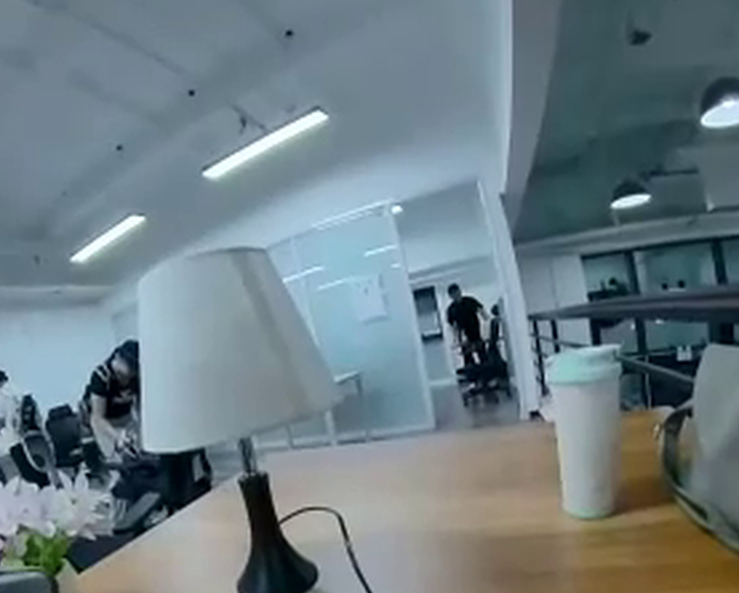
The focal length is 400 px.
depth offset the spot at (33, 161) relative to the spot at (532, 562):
2.91 m
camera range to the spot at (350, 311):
4.37 m
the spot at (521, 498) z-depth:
0.52 m
